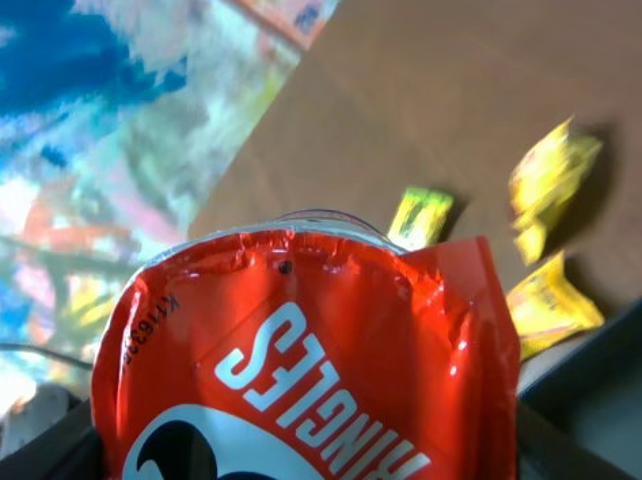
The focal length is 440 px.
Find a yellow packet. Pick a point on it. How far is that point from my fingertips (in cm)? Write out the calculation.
Where the fingertips would meet: at (291, 395), depth: about 9.5 cm
Yellow packet: at (554, 312), depth: about 31.2 cm
Ahead = object depth - fingertip depth = 31.2 - 9.5 = 21.7 cm
Right of the fingertips: about 18.7 cm
Down from the fingertips: about 2.1 cm
Total distance = sqrt(ahead^2 + right^2 + down^2) = sqrt(21.7^2 + 18.7^2 + 2.1^2) = 28.7 cm
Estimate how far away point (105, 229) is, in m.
1.210
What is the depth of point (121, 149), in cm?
108.9
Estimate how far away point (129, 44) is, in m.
0.946
